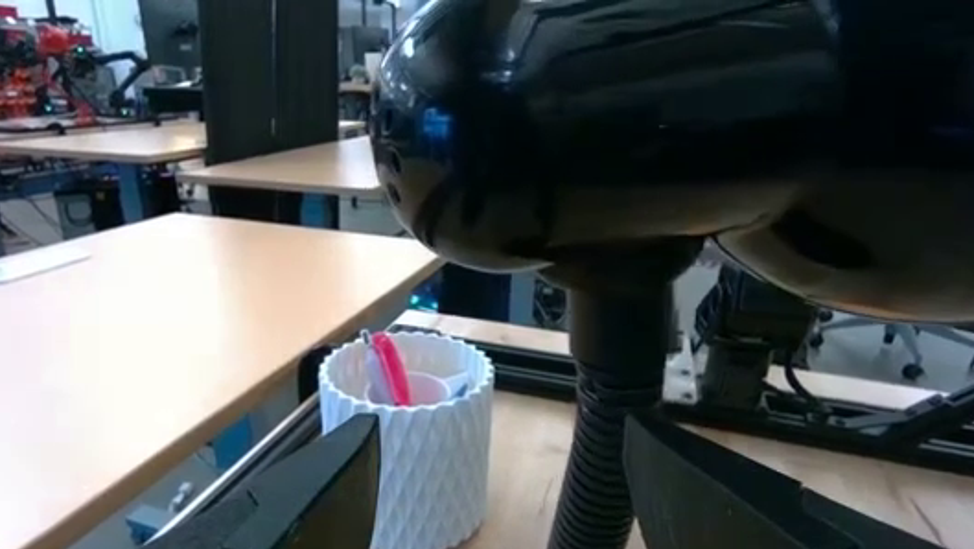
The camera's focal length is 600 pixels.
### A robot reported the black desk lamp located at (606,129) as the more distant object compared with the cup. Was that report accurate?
no

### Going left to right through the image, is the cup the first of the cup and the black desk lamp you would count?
yes

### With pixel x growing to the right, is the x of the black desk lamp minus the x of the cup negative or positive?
positive

